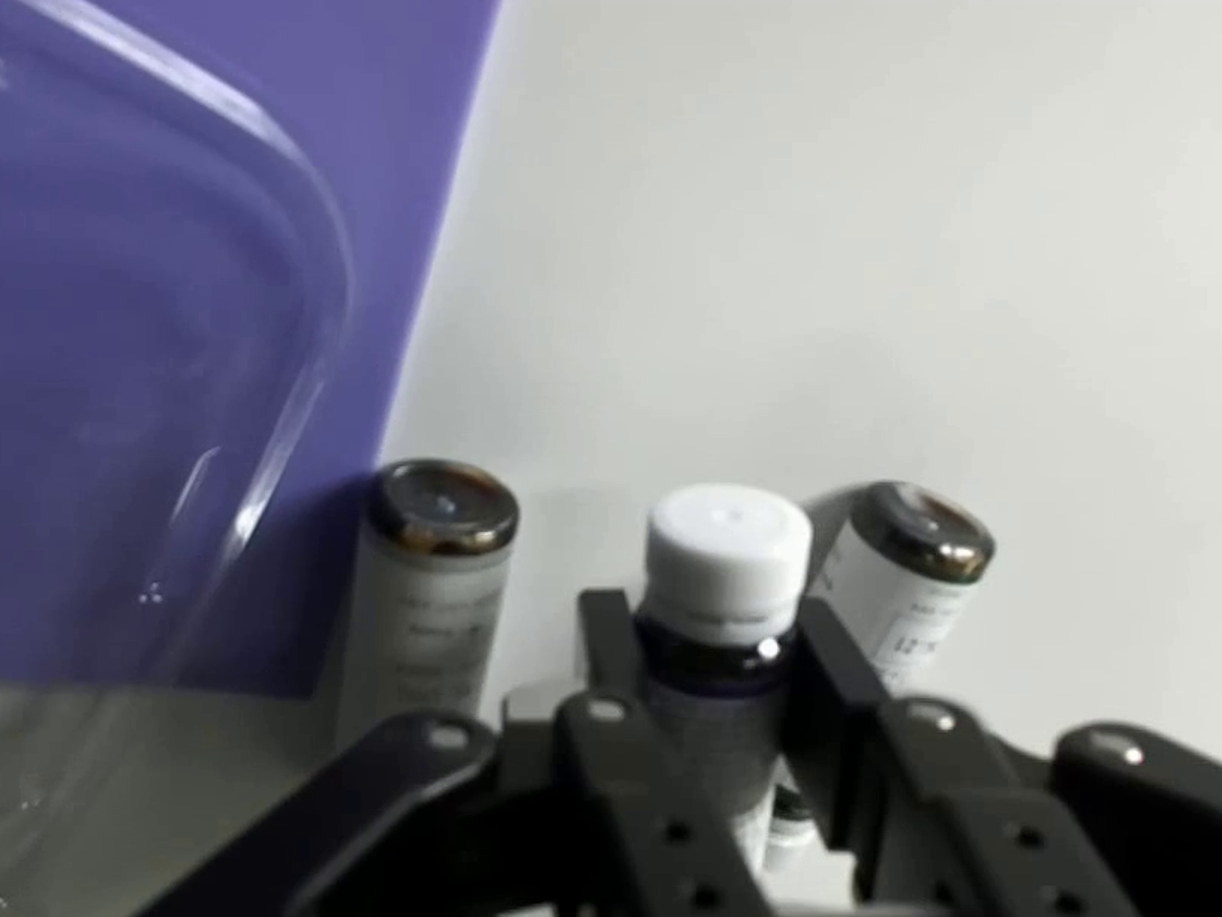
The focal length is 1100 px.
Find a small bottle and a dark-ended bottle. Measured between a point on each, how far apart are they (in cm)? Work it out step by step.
Small bottle: at (728, 559), depth ≈ 14.8 cm
Dark-ended bottle: at (433, 600), depth ≈ 16.7 cm
Gap in the image plane ≈ 4.2 cm
Depth gap = 16.7 − 14.8 = 1.9 cm
Total distance = √(gap in the image plane² + depth gap²) = √(4.2² + 1.9²) = 4.6 cm
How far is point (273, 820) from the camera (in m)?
0.105
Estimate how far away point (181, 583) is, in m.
0.180
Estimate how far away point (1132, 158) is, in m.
0.173
